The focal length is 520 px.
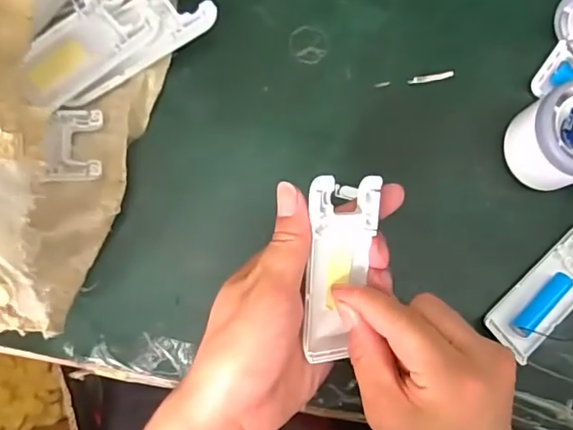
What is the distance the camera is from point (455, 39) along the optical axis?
36.7 centimetres

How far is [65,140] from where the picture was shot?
1.045 ft

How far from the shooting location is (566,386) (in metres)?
0.330

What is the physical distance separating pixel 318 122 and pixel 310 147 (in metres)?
0.017

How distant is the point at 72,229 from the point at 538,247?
0.970 feet

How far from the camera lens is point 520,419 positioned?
32.6 cm

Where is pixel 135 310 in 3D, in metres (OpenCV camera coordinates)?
(-0.090, 0.060, 0.319)

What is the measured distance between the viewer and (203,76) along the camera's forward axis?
34.5 cm

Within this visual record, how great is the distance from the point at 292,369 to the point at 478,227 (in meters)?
0.163

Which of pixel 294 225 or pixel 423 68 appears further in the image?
pixel 423 68

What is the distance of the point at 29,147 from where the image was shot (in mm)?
250

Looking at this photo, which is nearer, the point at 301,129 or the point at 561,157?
the point at 561,157

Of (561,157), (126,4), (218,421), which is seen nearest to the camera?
(218,421)

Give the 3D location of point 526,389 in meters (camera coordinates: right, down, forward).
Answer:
(0.163, 0.118, 0.329)

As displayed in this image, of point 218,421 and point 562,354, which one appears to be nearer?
point 218,421

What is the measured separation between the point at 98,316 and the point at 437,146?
0.793 feet

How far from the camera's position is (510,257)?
13.64 inches

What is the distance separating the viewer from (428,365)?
0.781 ft

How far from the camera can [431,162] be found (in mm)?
353

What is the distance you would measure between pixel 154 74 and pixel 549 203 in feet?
0.891

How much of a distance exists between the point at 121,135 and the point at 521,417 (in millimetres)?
311

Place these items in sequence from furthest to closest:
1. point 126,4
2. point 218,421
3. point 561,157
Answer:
1. point 126,4
2. point 561,157
3. point 218,421

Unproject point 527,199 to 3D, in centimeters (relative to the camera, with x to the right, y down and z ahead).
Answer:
(16.8, -1.0, 35.4)
